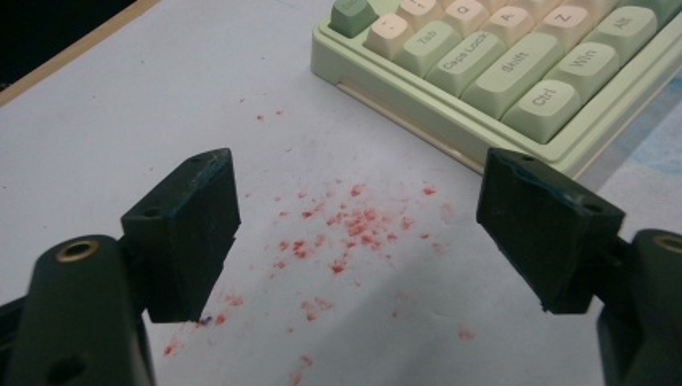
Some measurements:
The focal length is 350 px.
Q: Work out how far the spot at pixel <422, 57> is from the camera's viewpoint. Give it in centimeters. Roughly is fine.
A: 15 centimeters
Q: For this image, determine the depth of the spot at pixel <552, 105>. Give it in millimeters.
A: 121 millimeters
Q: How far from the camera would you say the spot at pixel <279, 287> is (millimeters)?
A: 144 millimeters
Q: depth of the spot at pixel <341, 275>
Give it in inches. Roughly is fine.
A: 5 inches
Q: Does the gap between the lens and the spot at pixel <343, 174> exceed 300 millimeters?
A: No
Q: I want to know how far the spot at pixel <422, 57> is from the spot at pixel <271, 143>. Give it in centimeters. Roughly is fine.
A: 9 centimeters
